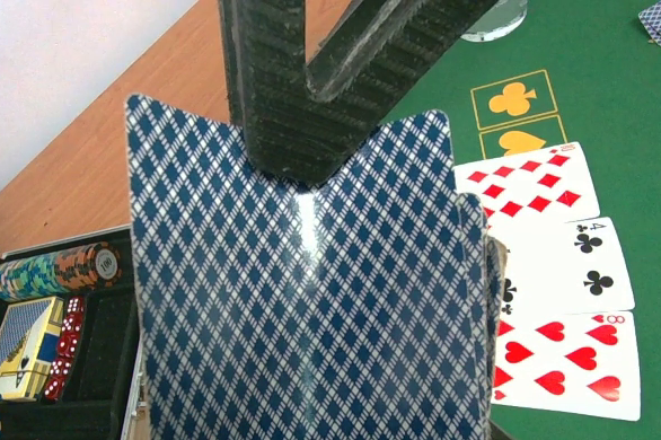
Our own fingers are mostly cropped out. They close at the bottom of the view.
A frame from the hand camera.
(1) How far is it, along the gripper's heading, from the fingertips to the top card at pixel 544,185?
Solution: 22.1 cm
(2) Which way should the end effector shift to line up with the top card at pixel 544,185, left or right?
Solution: right
